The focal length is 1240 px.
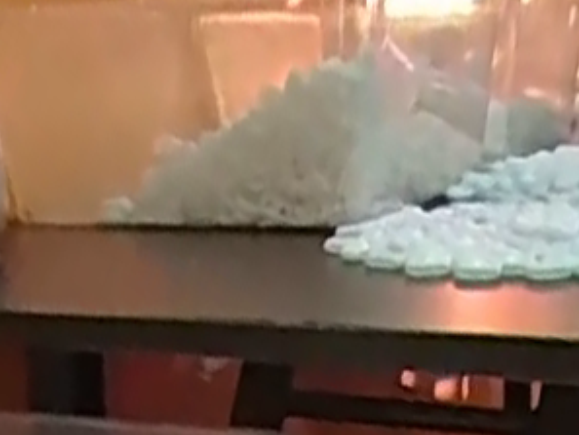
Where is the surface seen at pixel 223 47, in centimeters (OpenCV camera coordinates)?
(-5.6, -14.3, 105.0)

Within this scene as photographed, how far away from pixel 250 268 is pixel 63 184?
40.9cm

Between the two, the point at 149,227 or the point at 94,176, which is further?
the point at 94,176

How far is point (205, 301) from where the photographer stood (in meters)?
0.72

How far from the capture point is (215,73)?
108.4 centimetres

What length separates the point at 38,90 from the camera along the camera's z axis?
103.7 cm

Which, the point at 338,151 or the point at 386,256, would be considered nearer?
the point at 386,256

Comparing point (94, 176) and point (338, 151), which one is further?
point (94, 176)

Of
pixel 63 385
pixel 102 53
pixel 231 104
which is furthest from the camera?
pixel 231 104

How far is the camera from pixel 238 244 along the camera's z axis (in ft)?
2.41

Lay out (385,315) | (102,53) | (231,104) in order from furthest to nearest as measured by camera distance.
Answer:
(231,104) → (102,53) → (385,315)

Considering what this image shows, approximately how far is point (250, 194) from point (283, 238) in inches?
2.26

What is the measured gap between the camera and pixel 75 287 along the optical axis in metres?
0.79

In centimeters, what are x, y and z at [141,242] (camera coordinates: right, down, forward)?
(-9.2, 1.6, 77.6)

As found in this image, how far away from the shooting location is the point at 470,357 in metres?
0.47

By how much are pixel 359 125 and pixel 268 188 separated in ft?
0.22

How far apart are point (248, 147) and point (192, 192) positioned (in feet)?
0.19

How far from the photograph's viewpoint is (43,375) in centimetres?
68.7

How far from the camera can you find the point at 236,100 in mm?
1083

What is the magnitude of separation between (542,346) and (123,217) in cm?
43.2

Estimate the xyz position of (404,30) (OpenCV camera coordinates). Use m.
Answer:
(0.108, -0.176, 1.157)

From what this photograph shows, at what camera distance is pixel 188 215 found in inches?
31.17
